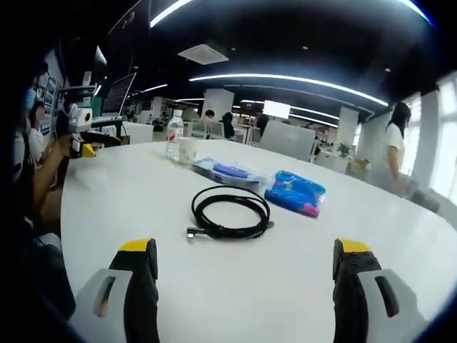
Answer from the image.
**Question:** Please verify whether the lens is less than 0.37 m from the surface at 125,148. Return a boolean.
**Answer:** false

**Question:** What's the camera's distance to the surface at 316,105?
**Answer:** 4.57 m

**Question:** Camera distance of the surface at 287,70?
**Answer:** 3.15 m

**Question:** Is it the case that the cup @ 189,151 lies farther from the camera than the blue packet @ 296,193? Return a boolean.
**Answer:** true

**Question:** How far would I have to move to get from the surface at 231,108 to the cup @ 189,151 in a straight line?
**Answer:** 5.10 m

**Question:** Where along the depth axis is the surface at 192,76, counting from the camera?
**Answer:** 4.16 m

**Question:** Estimate the distance between the camera and the surface at 231,108.
**Answer:** 5.02 m

**Question:** what depth is the surface at 259,81 at
**Answer:** 4.28 m

